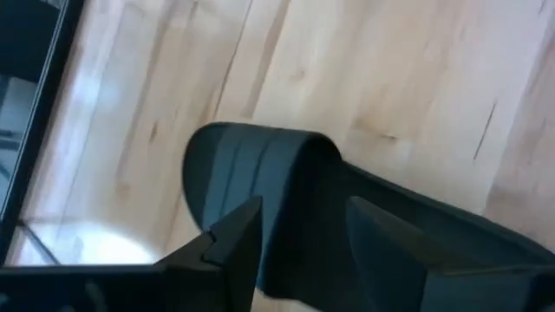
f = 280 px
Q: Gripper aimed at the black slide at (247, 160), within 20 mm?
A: no
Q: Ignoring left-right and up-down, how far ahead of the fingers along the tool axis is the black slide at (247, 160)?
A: ~2.6 in
